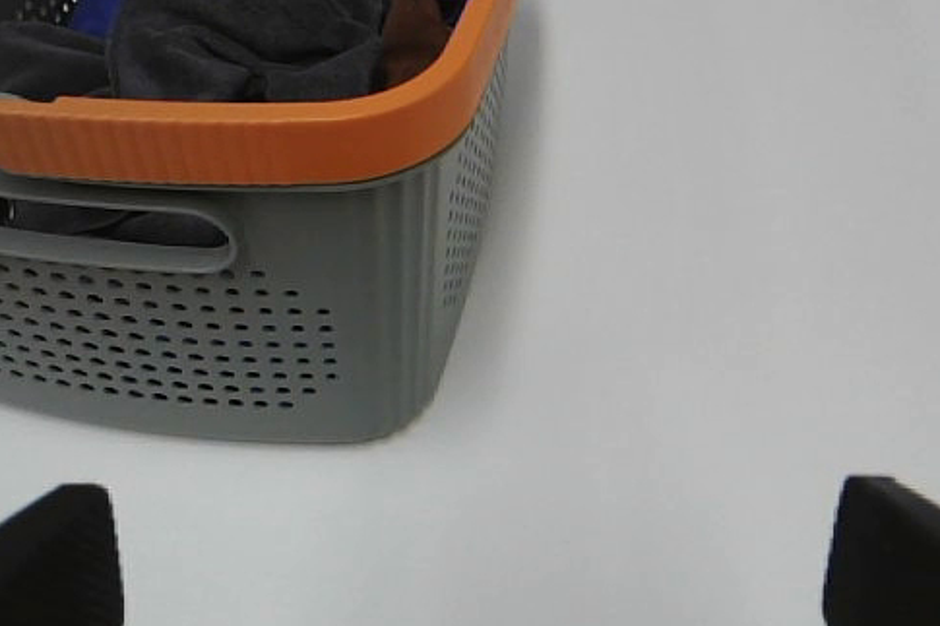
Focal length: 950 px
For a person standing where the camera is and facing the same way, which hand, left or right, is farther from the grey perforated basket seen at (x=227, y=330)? right
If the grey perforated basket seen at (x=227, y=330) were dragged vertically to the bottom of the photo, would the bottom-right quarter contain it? no
